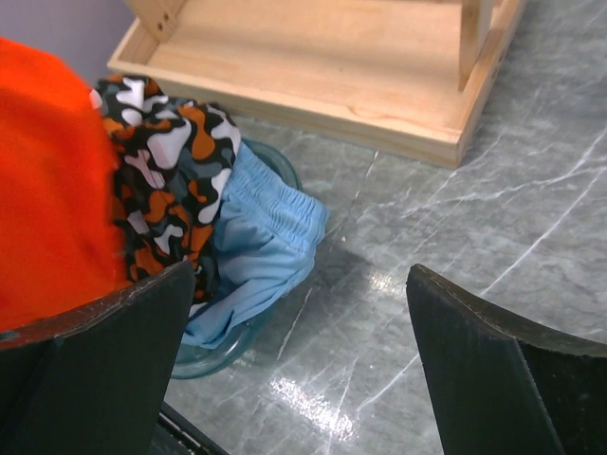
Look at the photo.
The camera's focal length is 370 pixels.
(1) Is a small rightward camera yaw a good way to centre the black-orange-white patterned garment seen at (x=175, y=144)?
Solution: No.
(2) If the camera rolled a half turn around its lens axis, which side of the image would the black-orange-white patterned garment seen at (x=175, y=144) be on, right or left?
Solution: Right.
